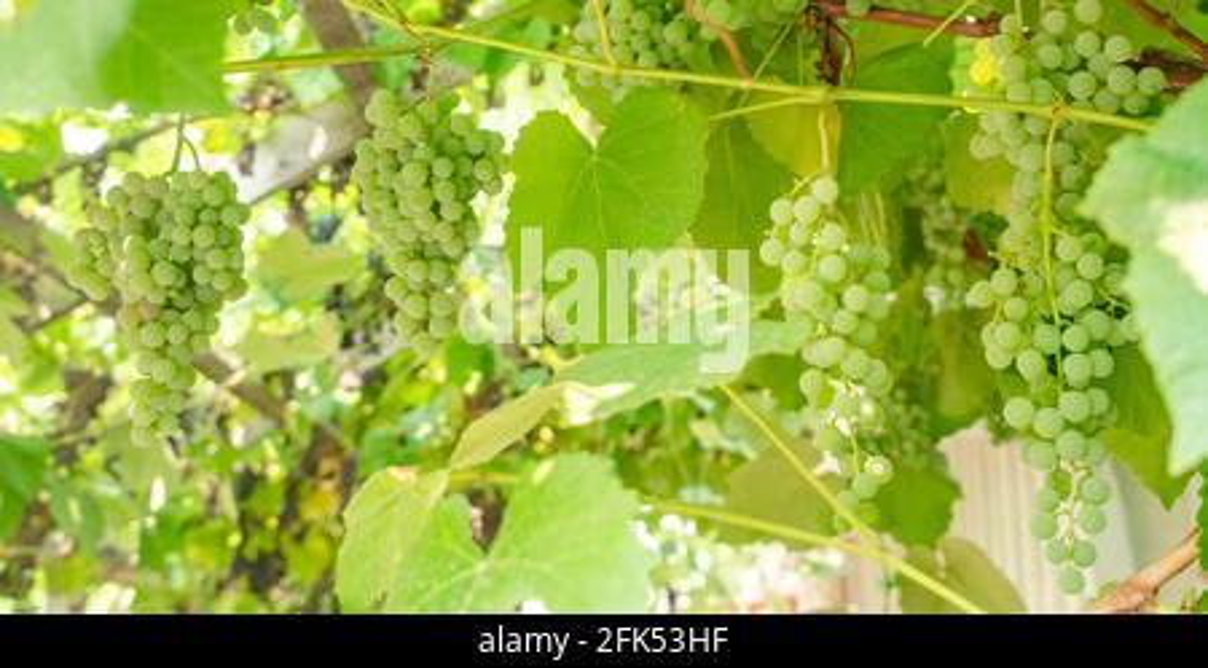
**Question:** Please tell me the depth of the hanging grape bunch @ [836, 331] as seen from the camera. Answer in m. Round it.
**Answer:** roughly 1.08 m

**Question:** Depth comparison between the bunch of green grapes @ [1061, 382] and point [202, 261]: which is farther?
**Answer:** point [202, 261]

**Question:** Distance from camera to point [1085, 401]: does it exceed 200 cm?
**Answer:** no

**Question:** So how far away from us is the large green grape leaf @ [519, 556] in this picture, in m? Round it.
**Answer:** roughly 1.03 m

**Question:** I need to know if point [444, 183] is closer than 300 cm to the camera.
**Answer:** yes

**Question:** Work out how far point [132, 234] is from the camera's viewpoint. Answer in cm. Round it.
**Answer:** roughly 127 cm

